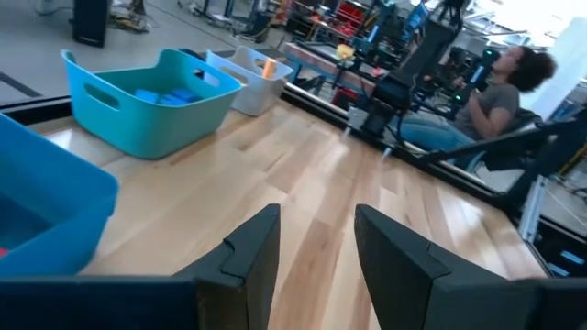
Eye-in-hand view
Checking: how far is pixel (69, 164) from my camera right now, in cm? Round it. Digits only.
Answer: 21
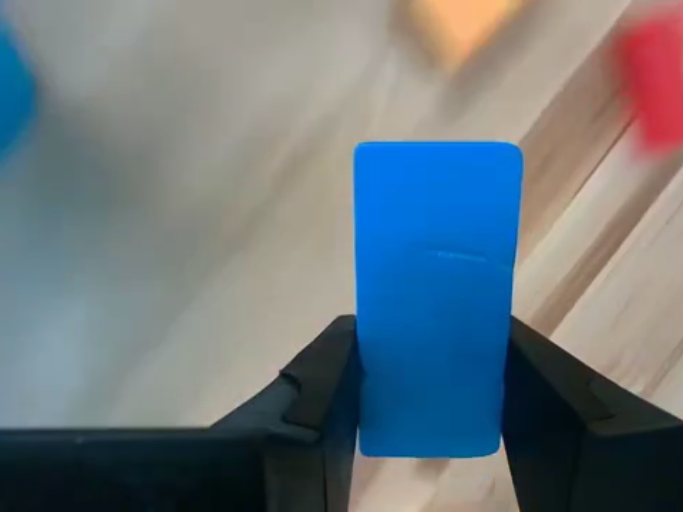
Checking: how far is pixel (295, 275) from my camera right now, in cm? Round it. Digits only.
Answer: 18
